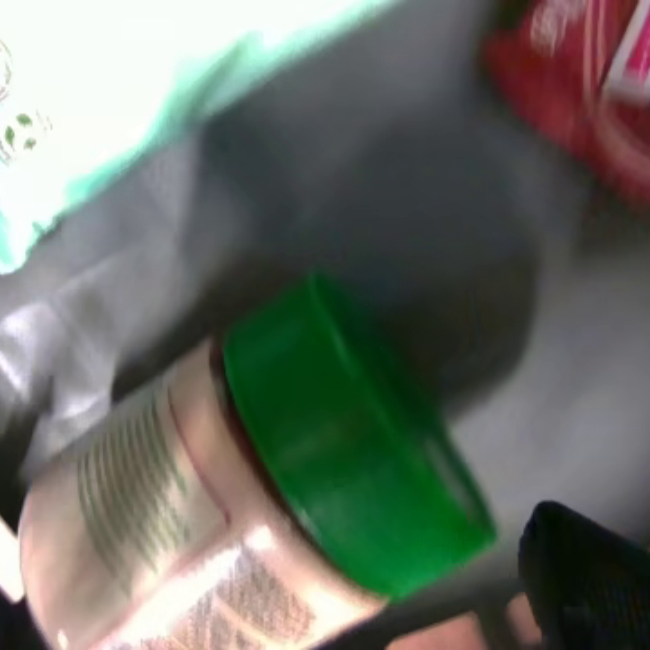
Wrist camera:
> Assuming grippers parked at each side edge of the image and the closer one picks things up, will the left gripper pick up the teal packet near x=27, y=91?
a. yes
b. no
a. yes
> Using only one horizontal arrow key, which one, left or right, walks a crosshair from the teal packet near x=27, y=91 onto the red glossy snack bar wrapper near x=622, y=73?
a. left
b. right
b. right
